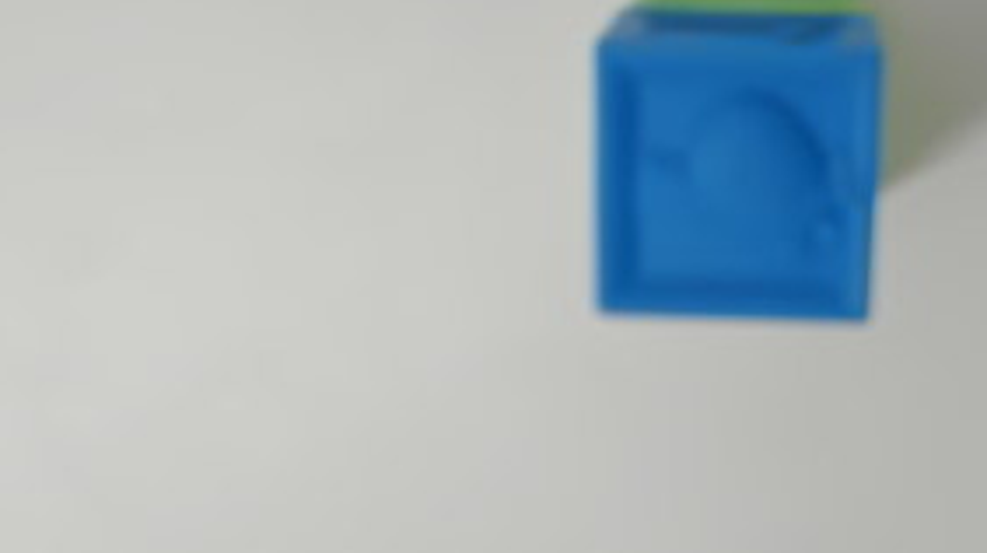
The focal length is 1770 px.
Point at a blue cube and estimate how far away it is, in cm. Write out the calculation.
Position in the image: (733, 110)
Endpoints: (599, 157), (876, 166)
Apparent size = √((876 - 599)² + (166 - 157)²) = 277 px
Physical size ≈ 5.3 cm
Distance = focal length · physical size / apparent size = 1770 · 5.3 / 277 = 33.9 cm
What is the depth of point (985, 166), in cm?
44.1
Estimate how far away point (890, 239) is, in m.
0.45
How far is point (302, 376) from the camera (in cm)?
46.1
